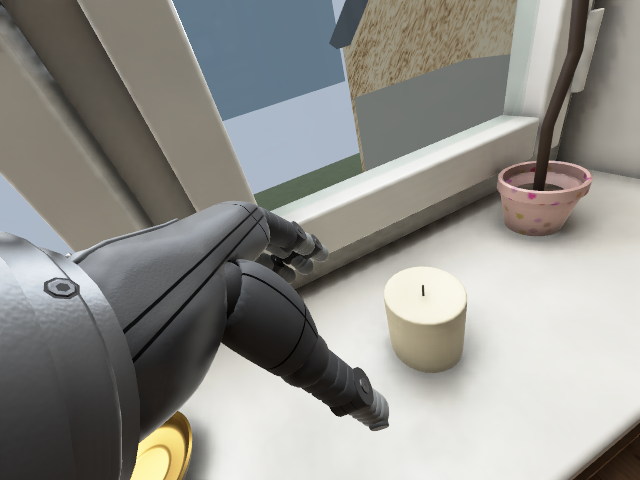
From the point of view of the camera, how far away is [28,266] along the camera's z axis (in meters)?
0.039

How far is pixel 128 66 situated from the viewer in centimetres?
19.2

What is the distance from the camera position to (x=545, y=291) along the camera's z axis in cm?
28.7

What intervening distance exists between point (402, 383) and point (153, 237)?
0.821ft

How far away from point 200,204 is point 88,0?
0.147 m

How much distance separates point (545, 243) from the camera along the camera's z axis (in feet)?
1.116

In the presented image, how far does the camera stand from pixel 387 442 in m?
0.214

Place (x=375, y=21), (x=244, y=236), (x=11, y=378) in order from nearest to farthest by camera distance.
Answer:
(x=11, y=378) < (x=244, y=236) < (x=375, y=21)

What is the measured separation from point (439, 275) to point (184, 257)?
233 millimetres

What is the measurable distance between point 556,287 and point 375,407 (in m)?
0.290

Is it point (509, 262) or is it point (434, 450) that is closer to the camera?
point (434, 450)

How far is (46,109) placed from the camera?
18.6cm

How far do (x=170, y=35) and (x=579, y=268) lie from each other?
17.41 inches

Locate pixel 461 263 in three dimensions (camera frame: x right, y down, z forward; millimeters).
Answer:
(180, 30, 347)

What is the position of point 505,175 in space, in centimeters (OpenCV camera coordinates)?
(25.3, -8.8, 37.1)

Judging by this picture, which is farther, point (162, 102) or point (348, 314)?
point (348, 314)

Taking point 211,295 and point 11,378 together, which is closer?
point 11,378

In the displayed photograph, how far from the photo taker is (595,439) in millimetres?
187

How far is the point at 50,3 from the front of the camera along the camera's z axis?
0.185 metres

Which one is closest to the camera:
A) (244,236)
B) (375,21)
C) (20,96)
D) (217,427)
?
(244,236)

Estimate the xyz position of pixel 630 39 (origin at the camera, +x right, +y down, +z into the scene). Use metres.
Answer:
(0.402, -0.260, 0.353)

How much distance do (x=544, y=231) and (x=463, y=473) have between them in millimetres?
298

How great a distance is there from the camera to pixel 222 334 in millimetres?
70
